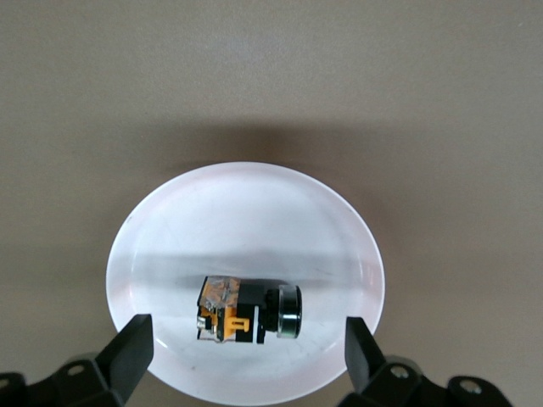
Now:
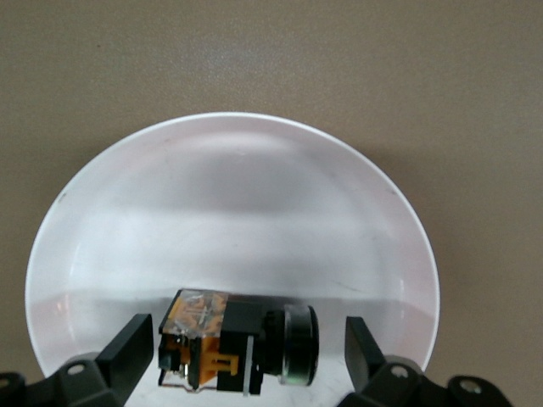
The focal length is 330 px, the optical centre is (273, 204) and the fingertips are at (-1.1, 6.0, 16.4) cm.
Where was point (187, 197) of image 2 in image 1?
[210, 214]
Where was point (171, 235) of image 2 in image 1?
[200, 238]
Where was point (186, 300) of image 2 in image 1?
[212, 284]
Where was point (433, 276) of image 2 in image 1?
[380, 269]
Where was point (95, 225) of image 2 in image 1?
[147, 234]
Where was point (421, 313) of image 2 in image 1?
[373, 291]
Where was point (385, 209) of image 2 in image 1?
[348, 220]
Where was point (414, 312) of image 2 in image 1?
[369, 290]
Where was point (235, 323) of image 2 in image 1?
[246, 298]
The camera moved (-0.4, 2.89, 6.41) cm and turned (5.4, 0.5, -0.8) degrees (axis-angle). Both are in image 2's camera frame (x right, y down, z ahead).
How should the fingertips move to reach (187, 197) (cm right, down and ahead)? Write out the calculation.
In image 1: (210, 214)
Lens distortion: small
With the camera's turn undone = (210, 214) rotated by (-5.4, -0.5, 0.8) degrees = (206, 244)
Parallax in y = 244 - 197 = 47 px
Pixels from centre = 244 - 204 = 40 px
Depth = (focal length · move down - pixels from centre · move ahead) / parallax = (330 · 2.89 - 40 · 6.41) / 47 = (953.7 - 256.4) / 47 = 697.3 / 47 = 14.8 cm
Right of the camera = (x - centre x) · depth / focal length = (187 - 273) · 14.8 / 330 = -3.9 cm
Down from the camera = (y - centre y) · depth / focal length = (197 - 204) · 14.8 / 330 = -0.3 cm
From the fingertips = (right, down, depth) - fingertips = (-3.9, -0.3, 14.8) - (-1.1, 6.0, 16.4) = (-2.8, -6.3, -1.6) cm
If I closed now, would that point be between the fingertips? no
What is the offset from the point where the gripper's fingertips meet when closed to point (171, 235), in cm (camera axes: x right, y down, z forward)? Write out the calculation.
In image 1: (200, 238)
Lens distortion: small
With the camera's turn undone = (200, 238) rotated by (-5.4, -0.5, 0.8) degrees = (195, 269)
Parallax in y = 269 - 235 = 34 px
Pixels from centre = 269 - 204 = 65 px
Depth = (focal length · move down - pixels from centre · move ahead) / parallax = (330 · 2.89 - 65 · 6.41) / 34 = (953.7 - 416.65) / 34 = 537.05 / 34 = 15.8 cm
Right of the camera = (x - centre x) · depth / focal length = (171 - 273) · 15.8 / 330 = -4.9 cm
Down from the camera = (y - centre y) · depth / focal length = (235 - 204) · 15.8 / 330 = 1.5 cm
From the fingertips = (right, down, depth) - fingertips = (-4.9, 1.5, 15.8) - (-1.1, 6.0, 16.4) = (-3.8, -4.5, -0.6) cm
If I closed now, would that point be between the fingertips? no
